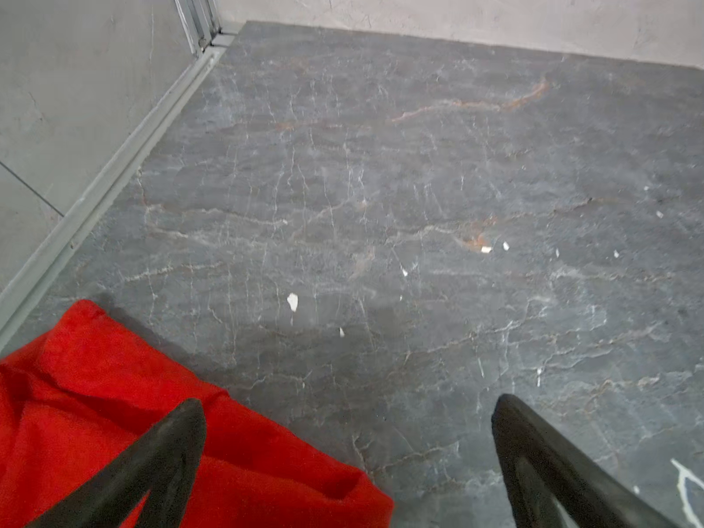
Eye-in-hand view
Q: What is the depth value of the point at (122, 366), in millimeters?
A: 144 mm
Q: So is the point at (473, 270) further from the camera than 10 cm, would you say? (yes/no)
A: yes
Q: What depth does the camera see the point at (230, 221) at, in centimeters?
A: 20.3 cm
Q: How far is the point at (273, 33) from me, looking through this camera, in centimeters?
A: 33.2 cm
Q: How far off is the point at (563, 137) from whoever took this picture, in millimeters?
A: 251 mm
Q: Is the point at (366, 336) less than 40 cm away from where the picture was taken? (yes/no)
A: yes
